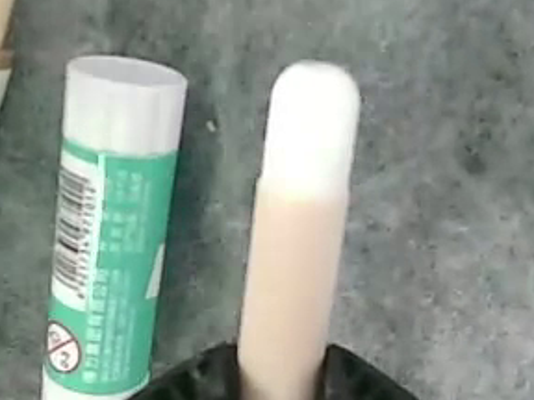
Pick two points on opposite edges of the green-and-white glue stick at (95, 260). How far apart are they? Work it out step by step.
Real size ≈ 1.9 cm
Edge pixels: (53, 257), (162, 265)
Size in pixels = √((162 − 53)² + (265 − 257)²) = 109 px
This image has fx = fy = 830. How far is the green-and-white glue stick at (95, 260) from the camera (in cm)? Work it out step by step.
Depth = focal length × real size ÷ size in pixels = 830 × 1.9 ÷ 109 = 14.5 cm
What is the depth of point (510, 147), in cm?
15.5
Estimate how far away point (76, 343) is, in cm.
15.3
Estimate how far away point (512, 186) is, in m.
0.158
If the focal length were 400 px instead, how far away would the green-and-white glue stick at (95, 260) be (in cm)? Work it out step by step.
Depth = focal length × real size ÷ size in pixels = 400 × 1.9 ÷ 109 = 7.0 cm
